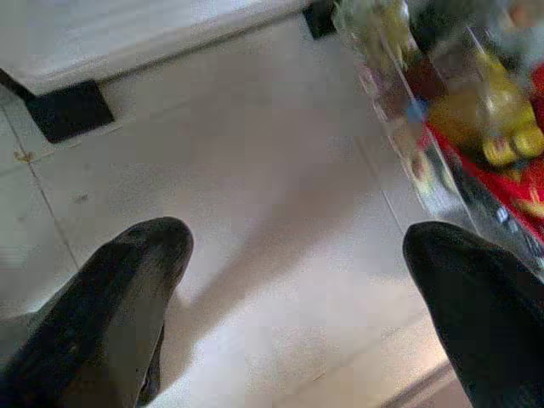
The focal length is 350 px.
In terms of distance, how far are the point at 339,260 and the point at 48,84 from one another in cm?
60.3

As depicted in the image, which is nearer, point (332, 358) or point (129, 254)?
point (129, 254)

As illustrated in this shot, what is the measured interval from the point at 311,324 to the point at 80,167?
51.8 centimetres

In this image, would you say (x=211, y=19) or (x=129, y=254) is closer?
(x=129, y=254)

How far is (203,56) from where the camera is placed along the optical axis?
663 mm

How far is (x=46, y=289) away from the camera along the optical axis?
593 mm

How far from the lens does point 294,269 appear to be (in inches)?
26.25

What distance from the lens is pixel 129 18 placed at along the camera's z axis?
553mm

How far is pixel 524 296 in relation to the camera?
62 mm

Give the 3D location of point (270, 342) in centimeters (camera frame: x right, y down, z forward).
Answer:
(-0.2, 26.9, 65.1)

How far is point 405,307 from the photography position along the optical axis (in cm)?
69.9

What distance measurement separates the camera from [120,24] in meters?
0.550

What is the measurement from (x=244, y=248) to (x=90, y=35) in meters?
0.439

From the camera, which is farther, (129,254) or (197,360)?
(197,360)

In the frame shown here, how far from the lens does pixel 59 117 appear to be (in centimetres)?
58.8

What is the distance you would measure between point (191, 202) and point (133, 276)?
1.940 feet

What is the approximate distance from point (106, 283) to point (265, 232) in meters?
0.601

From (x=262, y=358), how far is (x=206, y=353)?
0.104m

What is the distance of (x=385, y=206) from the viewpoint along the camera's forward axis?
0.710 metres

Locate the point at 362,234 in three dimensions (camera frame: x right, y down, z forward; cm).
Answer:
(18.3, 6.7, 69.7)

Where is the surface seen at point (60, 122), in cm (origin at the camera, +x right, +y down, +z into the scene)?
(-36.4, -13.5, 59.0)
